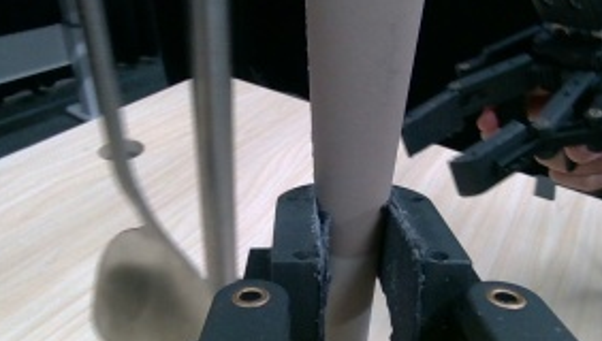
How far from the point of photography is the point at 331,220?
0.09 metres

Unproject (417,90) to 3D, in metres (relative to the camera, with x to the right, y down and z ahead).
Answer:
(0.376, -0.257, 1.508)

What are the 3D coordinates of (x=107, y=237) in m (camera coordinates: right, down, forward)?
(-0.173, 0.061, 0.416)

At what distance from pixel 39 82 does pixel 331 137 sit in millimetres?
2396

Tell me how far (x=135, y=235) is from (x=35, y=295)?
0.21m

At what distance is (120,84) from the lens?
2295mm

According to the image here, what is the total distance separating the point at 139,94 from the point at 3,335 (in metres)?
2.01

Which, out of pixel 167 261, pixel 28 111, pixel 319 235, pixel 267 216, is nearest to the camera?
pixel 319 235

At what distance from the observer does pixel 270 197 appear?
1.593 ft

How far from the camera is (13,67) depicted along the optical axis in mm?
1673

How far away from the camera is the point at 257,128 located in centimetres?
60.4

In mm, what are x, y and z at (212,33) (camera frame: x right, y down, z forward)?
(-36, -55, 190)

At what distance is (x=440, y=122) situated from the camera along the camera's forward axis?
0.28m

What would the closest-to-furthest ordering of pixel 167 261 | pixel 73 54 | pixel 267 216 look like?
pixel 167 261 → pixel 267 216 → pixel 73 54

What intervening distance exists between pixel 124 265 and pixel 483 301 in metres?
0.19

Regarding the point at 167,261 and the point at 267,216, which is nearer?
the point at 167,261

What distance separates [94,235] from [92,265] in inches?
1.51

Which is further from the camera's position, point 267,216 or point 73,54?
point 73,54

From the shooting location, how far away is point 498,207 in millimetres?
494

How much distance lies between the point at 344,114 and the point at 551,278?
0.41 m

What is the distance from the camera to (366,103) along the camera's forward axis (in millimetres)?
74

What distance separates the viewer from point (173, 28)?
1.61 metres

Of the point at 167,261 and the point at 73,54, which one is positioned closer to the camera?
the point at 167,261
